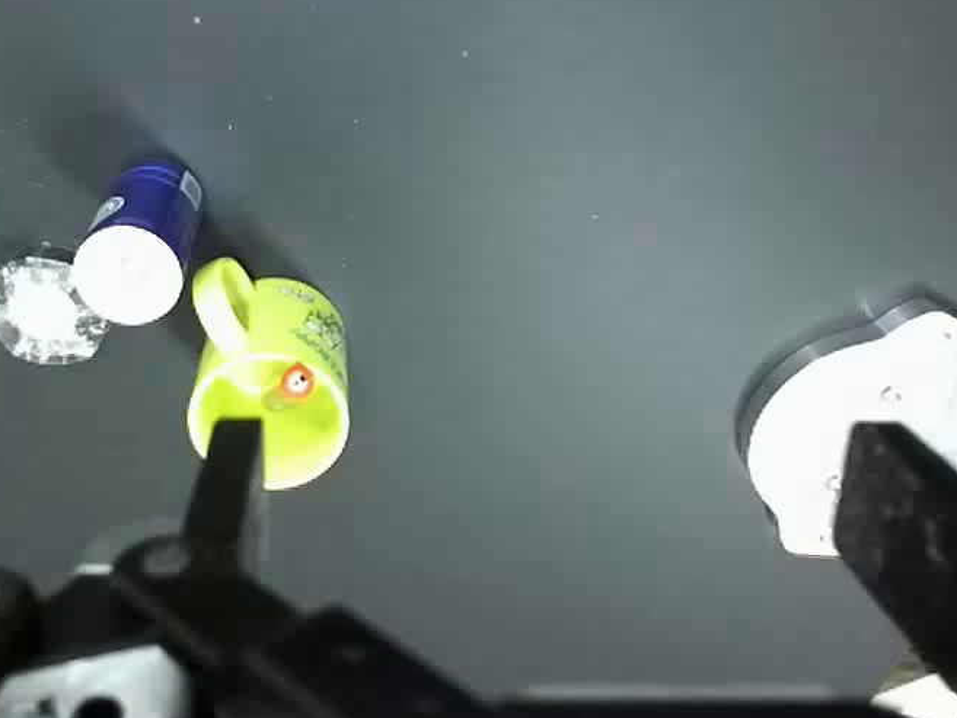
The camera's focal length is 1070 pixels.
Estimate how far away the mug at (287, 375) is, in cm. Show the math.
Real size: about 7.9 cm
Edge pixels: (197, 371), (346, 378)
Size in pixels = sqrt((346 - 197)^2 + (378 - 371)^2) = 149 px
Depth = focal length * real size / size in pixels = 1070 * 7.9 / 149 = 56.7 cm
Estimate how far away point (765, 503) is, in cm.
71.1
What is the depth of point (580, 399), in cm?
69.0
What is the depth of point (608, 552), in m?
0.754
